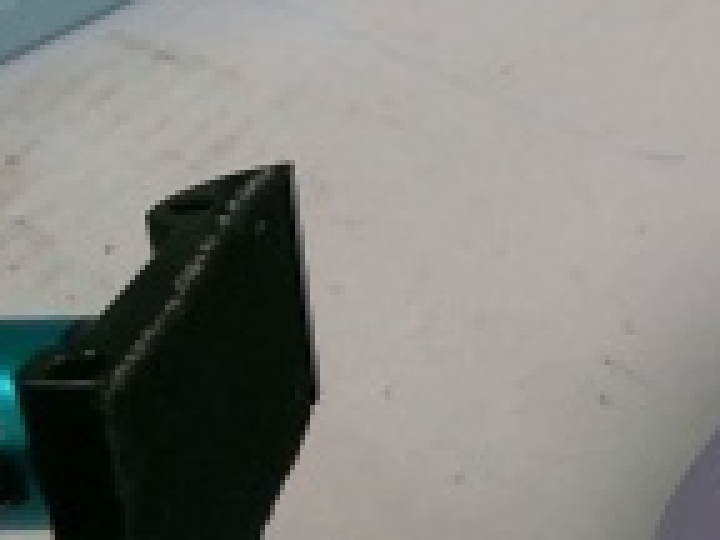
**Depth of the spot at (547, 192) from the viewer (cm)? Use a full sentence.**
In this image, the depth of the spot at (547, 192) is roughly 27.7 centimetres.

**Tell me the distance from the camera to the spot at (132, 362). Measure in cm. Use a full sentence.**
The spot at (132, 362) is at a depth of 8.1 centimetres.

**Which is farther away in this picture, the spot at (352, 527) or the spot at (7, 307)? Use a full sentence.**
Out of the spot at (352, 527) and the spot at (7, 307), the one further from the camera is the spot at (7, 307).

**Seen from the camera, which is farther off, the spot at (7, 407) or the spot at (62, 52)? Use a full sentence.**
Of the spot at (7, 407) and the spot at (62, 52), the more distant from the viewpoint is the spot at (62, 52).

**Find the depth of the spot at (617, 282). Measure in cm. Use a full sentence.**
The estimated depth of the spot at (617, 282) from the camera is 25.2 centimetres.

